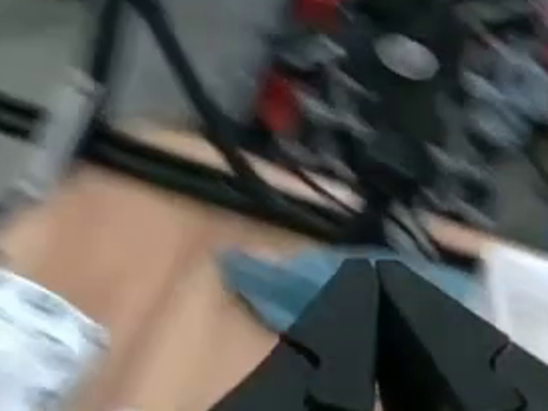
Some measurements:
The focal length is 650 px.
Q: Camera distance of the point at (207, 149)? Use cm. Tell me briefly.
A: Looks like 91.7 cm.
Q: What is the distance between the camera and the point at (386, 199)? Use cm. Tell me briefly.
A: The depth is 76.6 cm.
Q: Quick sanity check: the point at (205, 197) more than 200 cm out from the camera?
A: no
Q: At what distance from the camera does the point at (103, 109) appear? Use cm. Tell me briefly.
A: Estimated at 78.6 cm.
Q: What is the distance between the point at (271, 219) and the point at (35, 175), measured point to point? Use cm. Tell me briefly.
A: approx 27.9 cm
